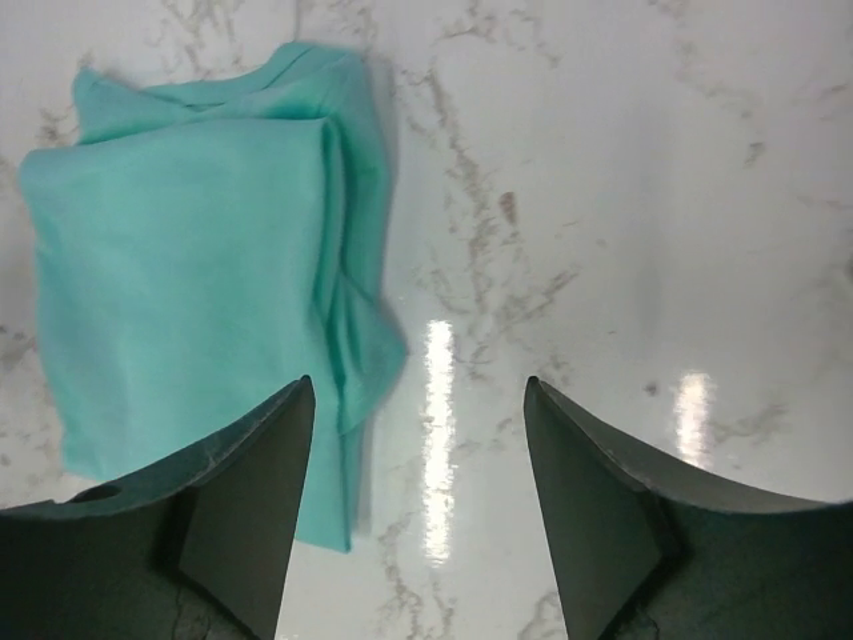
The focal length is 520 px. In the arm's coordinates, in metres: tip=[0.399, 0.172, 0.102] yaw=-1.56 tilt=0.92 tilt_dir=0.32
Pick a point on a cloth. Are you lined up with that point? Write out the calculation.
Cloth: at (208, 223)
Where the gripper would land if it went straight down: (495, 366)
Offset right in the image ≈ -0.128 m
Offset up in the image ≈ 0.067 m
Image right, in the arm's axes = (cos(yaw), sin(yaw)) = (cos(-1.56), sin(-1.56)) = (0.011, -1.000)
Image up, in the arm's axes = (-sin(yaw), cos(yaw)) = (1.000, 0.011)
Move = offset right × image right + offset up × image up = -0.128 × (0.011, -1.000) + 0.067 × (1.000, 0.011) = (0.066, 0.129) m
Target = tip + move = (0.399, 0.172) + (0.066, 0.129) = (0.465, 0.301) m
Distance to move = √(0.066² + 0.129²) = 0.145 m
Lined up (within 0.02 m)? 0.145 ≥ 0.02, so no
